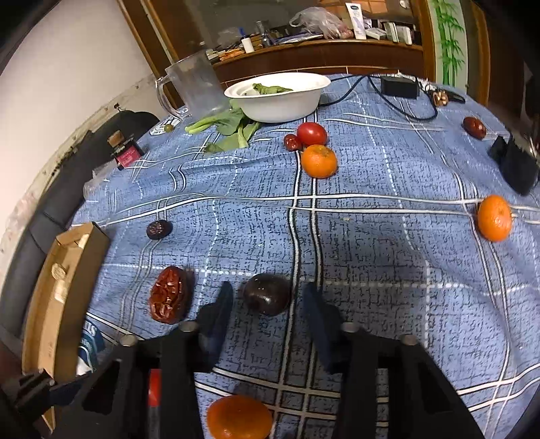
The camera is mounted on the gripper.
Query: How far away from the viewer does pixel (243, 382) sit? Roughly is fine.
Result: about 10 cm
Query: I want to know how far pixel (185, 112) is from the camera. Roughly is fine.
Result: about 46 cm
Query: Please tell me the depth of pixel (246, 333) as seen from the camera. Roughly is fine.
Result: about 12 cm
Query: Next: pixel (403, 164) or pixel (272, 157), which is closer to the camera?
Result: pixel (403, 164)
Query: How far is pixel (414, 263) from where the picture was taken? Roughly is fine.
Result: about 10 cm
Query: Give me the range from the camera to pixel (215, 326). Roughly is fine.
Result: about 8 cm
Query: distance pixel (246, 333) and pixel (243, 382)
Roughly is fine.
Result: about 3 cm
